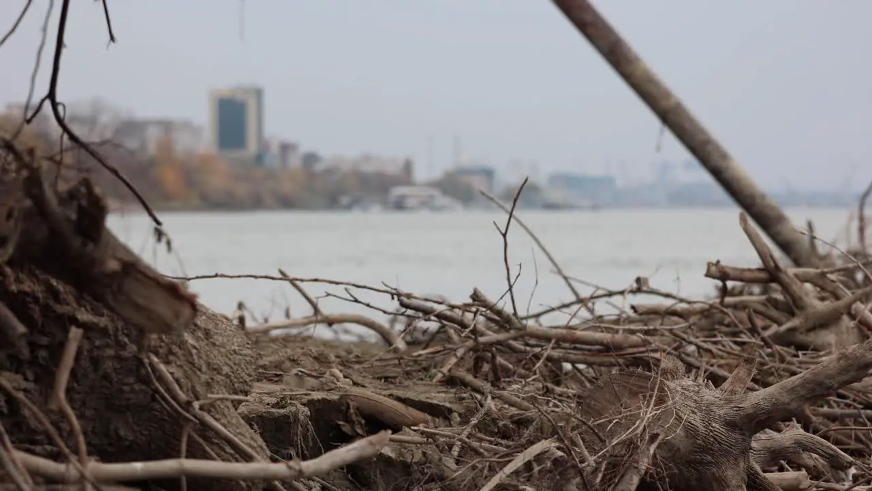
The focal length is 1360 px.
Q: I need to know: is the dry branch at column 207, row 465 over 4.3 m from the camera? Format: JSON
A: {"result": false}
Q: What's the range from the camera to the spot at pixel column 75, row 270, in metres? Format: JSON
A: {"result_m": 3.13}
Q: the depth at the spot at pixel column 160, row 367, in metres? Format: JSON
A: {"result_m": 3.30}
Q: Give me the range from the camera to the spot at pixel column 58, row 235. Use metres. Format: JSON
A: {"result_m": 3.06}
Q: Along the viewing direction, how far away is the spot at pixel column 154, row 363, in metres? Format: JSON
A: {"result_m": 3.30}
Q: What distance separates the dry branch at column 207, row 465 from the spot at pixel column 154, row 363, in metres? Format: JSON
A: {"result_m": 0.36}
